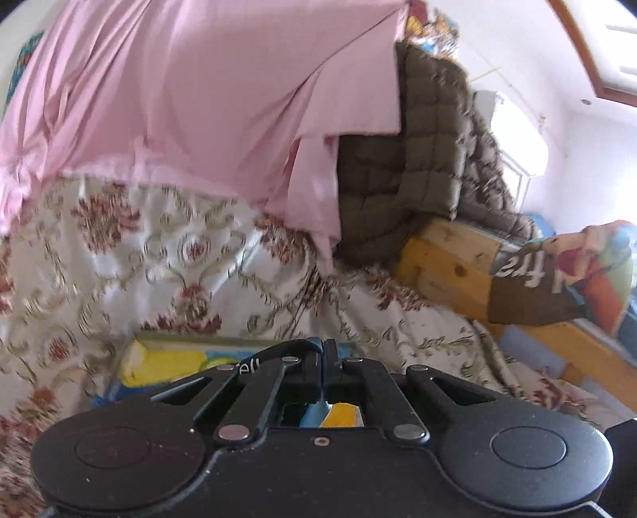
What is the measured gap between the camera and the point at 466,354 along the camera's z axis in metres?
0.39

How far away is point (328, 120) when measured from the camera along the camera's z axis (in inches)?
24.63

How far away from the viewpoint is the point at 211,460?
0.05 meters

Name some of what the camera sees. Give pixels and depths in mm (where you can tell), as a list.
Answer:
- pink cloth (191, 91): 659 mm
- floral cover (167, 255): 445 mm
- dark strap (279, 353)

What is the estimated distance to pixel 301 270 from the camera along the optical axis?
57.3cm

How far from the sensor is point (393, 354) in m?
0.41

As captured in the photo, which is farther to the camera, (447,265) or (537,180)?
(537,180)

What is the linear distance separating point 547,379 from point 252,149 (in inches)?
34.51

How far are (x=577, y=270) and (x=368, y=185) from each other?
493 mm

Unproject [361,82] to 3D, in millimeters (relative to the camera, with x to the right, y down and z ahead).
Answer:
(97, -473, 617)

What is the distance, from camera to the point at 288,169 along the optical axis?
0.71 meters

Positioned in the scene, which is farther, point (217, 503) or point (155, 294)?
point (155, 294)

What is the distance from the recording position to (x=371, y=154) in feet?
2.14

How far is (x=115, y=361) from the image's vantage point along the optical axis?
301mm

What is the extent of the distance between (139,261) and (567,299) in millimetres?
681

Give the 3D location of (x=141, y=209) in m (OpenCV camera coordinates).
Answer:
(-0.334, -0.120, 0.469)

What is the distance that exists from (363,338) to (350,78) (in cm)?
61.8

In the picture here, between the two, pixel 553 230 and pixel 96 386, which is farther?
pixel 553 230
